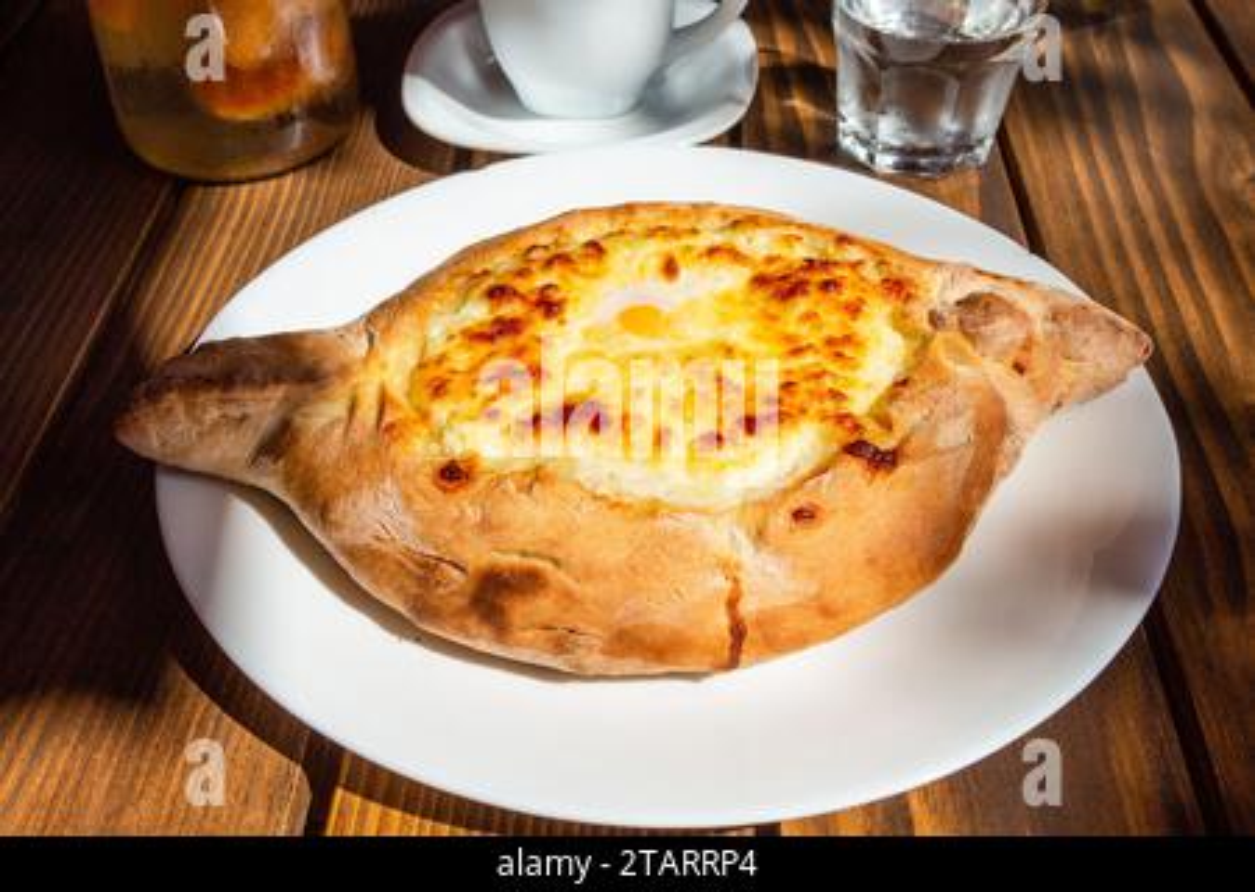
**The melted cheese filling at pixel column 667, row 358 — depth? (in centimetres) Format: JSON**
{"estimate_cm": 60.9}

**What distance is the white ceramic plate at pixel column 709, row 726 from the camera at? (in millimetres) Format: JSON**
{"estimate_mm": 555}

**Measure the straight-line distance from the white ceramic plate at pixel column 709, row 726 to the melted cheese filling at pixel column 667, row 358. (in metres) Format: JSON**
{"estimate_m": 0.118}

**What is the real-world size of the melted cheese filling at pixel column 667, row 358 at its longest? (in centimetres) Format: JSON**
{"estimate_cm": 15.2}

